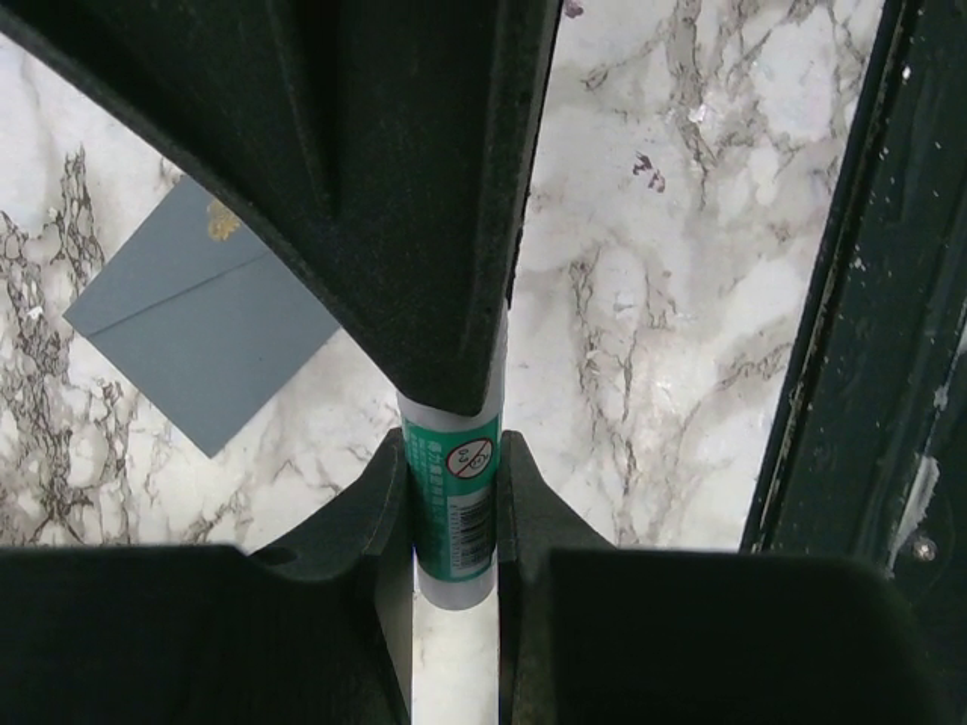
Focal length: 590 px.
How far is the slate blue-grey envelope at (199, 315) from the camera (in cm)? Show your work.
True span ≈ 11.0 cm
Opposite edges: (125, 243), (277, 390)
Span in pixels = √((277 - 125)² + (390 - 243)²) = 211 px
Depth = focal length × true span / span in pixels = 590 × 11.0 / 211 = 30.8 cm
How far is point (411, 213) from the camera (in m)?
0.073
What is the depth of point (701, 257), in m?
0.293
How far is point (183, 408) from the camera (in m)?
0.322
